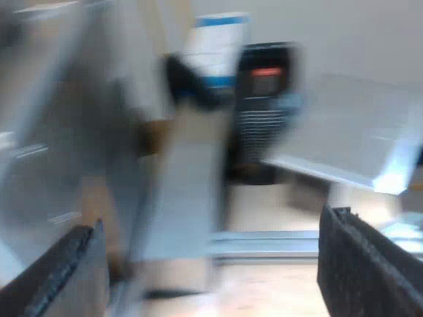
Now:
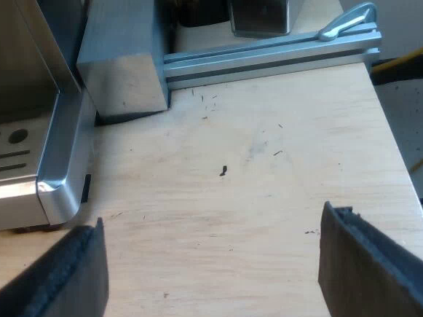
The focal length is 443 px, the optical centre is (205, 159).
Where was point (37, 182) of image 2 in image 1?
out of view
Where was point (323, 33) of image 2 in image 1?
hidden
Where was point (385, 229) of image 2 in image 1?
out of view
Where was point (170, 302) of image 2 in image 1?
out of view
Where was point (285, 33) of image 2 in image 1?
hidden
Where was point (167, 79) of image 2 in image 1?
[211, 258]
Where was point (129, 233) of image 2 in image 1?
out of view
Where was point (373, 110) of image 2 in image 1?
out of view
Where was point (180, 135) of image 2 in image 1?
out of view
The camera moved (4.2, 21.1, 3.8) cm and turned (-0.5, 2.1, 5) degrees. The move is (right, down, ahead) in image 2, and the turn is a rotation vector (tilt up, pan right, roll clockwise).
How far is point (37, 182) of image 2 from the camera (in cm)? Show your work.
In image 1: out of view, so can't triangulate
Depth ≈ 38.6 cm
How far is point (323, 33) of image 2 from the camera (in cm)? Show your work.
In image 1: hidden, so can't triangulate
Depth ≈ 48.9 cm
